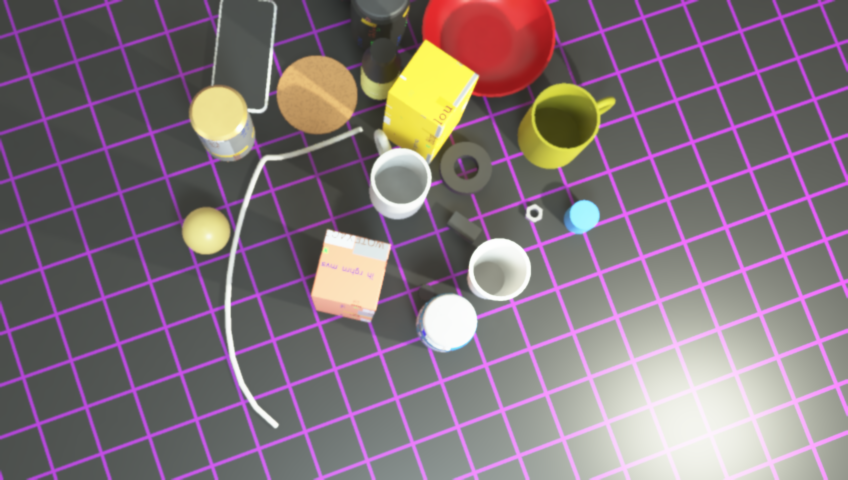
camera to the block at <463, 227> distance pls 1.34 m.
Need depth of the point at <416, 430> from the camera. 1.32 m.
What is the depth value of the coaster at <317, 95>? 1.36 m.
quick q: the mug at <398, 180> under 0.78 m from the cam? No.
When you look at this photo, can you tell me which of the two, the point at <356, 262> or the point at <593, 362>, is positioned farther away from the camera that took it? The point at <593, 362>.
